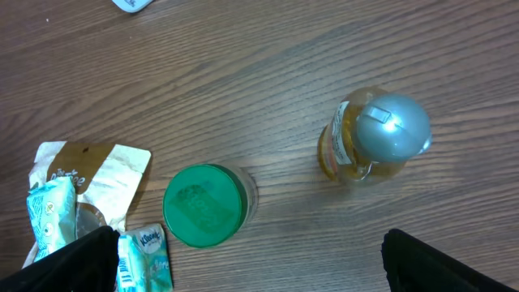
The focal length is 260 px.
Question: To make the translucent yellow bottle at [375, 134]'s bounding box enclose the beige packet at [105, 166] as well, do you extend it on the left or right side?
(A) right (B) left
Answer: (B) left

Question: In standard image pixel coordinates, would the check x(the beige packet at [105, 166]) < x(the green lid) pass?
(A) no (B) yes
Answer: (B) yes

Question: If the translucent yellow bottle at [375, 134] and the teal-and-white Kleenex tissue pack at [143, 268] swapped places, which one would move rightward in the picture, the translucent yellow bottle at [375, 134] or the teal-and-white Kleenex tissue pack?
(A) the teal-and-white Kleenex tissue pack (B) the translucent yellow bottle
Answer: (A) the teal-and-white Kleenex tissue pack

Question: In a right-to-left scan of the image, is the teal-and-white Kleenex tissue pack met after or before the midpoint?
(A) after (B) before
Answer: (A) after

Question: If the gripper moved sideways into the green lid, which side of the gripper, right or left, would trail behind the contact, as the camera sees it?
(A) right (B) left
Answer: (A) right

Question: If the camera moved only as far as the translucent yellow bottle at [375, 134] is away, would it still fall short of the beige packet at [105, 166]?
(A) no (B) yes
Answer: (B) yes

